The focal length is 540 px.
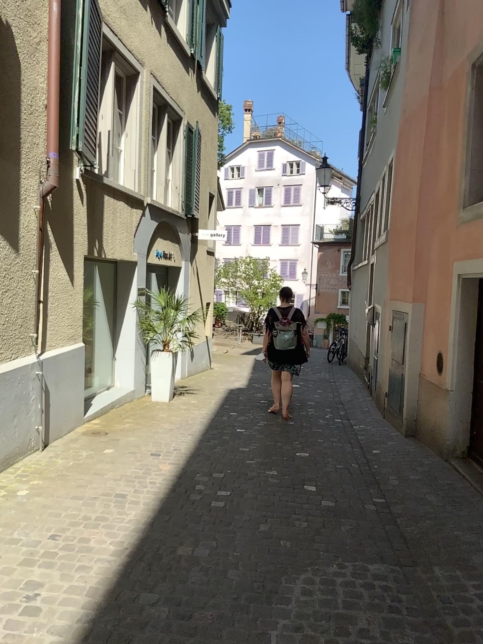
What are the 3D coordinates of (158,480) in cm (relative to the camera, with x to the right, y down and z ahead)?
(-65, 123, 412)

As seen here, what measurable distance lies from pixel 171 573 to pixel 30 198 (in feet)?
10.5

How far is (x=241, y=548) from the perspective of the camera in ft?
10.00

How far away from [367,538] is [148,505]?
1.44 meters

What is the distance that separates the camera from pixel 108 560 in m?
2.81

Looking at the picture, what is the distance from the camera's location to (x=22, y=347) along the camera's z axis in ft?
14.5

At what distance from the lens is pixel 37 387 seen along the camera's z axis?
4590 mm

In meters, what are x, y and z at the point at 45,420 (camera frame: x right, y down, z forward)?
(-1.76, 0.89, 4.79)

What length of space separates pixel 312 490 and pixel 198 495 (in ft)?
2.90

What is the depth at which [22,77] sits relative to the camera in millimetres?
4223

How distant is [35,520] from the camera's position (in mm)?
3234

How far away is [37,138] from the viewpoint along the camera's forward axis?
4.56m

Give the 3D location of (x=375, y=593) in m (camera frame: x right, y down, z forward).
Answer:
(0.64, 1.33, 2.62)

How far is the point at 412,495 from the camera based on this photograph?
13.3 feet

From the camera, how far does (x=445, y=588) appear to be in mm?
2693
